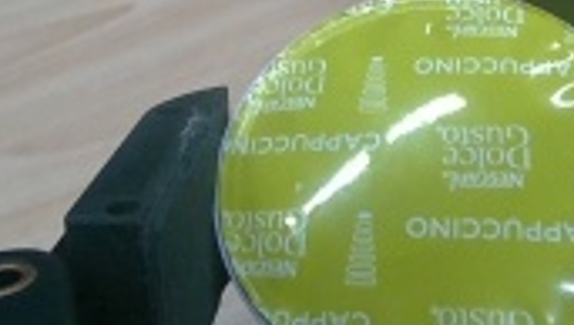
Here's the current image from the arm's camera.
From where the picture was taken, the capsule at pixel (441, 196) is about 2.9 inches away.
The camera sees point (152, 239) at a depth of 2.8 inches.
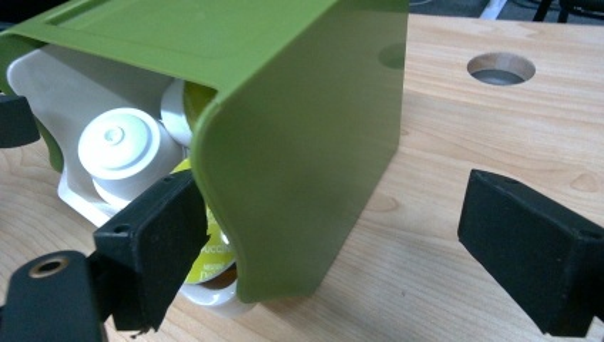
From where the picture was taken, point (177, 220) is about 2.8 inches away.
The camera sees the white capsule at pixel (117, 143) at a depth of 5.5 inches.
